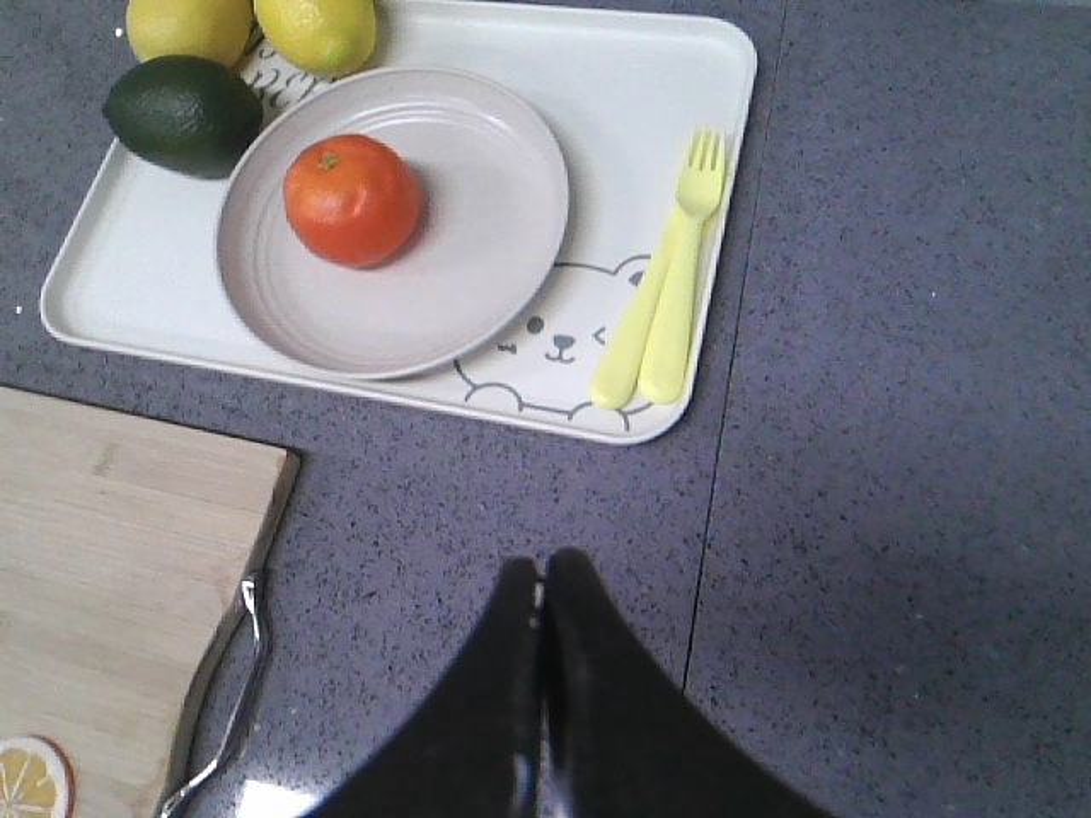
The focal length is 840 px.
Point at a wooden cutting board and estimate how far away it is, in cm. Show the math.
Location: (138, 520)
Edges: (73, 769), (150, 419)
Span in the image = √((150 − 73)² + (769 − 419)²) = 358 px
True span ≈ 16.7 cm
Depth = focal length × true span ÷ span in the image = 840 × 16.7 ÷ 358 = 39.2 cm
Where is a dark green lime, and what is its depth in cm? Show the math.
Location: (183, 111)
Edges: (157, 165), (210, 60)
Span in the image = √((210 − 157)² + (165 − 60)²) = 118 px
True span ≈ 6.7 cm
Depth = focal length × true span ÷ span in the image = 840 × 6.7 ÷ 118 = 47.7 cm
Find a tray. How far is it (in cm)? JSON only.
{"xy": [623, 84], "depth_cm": 49.5}
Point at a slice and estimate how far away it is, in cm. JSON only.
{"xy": [36, 774], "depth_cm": 38.3}
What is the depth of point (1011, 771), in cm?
34.5
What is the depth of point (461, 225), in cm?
47.5
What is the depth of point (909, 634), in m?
0.369
